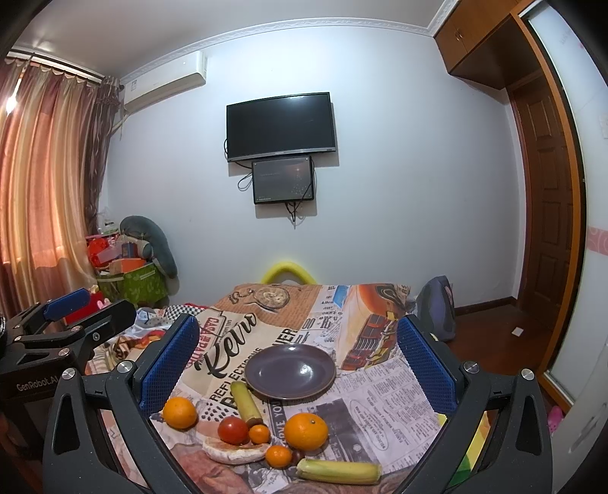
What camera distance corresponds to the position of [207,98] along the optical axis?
1.426 meters

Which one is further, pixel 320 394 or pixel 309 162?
pixel 309 162

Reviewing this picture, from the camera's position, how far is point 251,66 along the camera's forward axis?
1.349 meters

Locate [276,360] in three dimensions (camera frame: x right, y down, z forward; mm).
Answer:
(-48, 249, 499)

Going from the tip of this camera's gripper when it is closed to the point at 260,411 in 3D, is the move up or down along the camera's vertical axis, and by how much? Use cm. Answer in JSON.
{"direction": "down", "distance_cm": 25.1}

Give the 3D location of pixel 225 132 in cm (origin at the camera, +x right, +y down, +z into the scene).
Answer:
(-51.1, -85.2, 147.2)

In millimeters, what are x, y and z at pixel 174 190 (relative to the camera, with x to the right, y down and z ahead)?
(-927, -465, 1574)

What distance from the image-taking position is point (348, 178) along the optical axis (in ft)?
4.805

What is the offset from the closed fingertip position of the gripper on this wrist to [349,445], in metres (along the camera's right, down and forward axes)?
(0.079, 0.261, 0.135)

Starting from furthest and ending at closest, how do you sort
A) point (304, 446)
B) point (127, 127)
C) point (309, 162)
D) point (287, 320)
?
point (127, 127) > point (309, 162) > point (287, 320) > point (304, 446)

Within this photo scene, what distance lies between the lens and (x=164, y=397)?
0.074 metres

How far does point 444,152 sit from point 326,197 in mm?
957

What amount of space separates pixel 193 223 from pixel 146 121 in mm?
1069

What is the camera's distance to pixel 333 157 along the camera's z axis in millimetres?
1448

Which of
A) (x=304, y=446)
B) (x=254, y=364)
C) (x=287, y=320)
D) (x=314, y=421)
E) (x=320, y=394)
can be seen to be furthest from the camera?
(x=287, y=320)

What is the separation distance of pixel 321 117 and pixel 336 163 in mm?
328

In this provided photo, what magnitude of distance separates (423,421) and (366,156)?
1.493 metres

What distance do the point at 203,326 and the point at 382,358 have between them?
495mm

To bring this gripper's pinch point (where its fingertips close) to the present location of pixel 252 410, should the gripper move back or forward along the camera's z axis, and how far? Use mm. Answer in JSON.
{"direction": "forward", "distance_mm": 192}

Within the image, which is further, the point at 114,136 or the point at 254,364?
the point at 114,136

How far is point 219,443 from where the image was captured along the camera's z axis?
0.250 m

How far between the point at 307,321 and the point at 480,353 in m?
1.301

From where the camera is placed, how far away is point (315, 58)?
130.0 cm

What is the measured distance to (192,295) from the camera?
1.715 metres

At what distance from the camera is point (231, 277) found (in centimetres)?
165.8

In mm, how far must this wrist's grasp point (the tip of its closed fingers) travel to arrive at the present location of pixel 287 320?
598

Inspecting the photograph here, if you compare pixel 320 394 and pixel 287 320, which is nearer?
pixel 320 394
